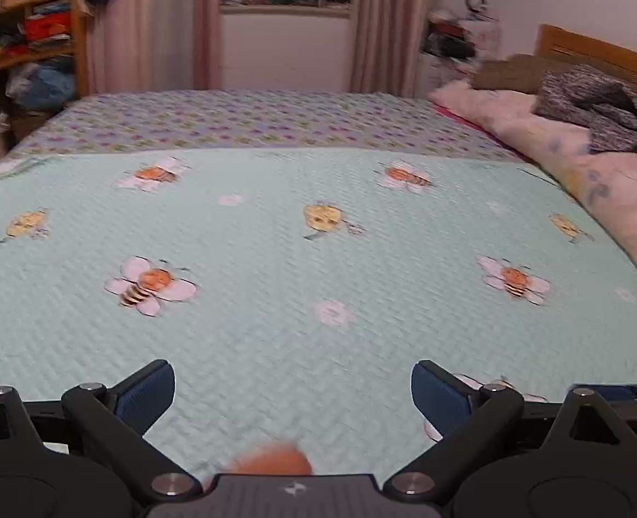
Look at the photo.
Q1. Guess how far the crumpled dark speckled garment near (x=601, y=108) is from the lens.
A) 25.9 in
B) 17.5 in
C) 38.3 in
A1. C

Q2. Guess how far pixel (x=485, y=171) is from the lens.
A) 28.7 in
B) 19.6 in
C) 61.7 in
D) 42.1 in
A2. D

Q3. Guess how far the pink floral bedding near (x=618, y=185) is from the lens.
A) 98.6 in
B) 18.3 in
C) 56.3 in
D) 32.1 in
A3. D

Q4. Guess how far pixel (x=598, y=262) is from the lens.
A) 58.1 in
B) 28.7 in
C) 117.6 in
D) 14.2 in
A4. B

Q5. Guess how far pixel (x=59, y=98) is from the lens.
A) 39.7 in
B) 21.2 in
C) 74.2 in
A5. C

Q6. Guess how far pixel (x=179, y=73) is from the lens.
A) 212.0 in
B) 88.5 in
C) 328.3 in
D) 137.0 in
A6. B

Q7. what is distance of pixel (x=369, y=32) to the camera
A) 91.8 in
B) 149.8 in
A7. A

